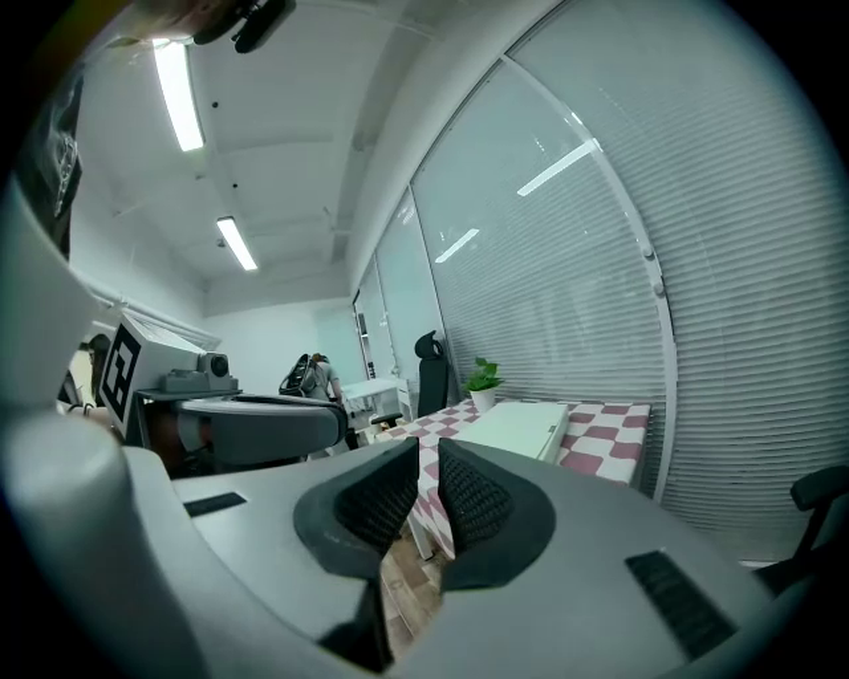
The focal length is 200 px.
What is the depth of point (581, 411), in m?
0.542
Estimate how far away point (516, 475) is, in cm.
6.4
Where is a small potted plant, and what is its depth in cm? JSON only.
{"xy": [482, 382], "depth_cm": 81.1}
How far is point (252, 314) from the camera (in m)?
3.306
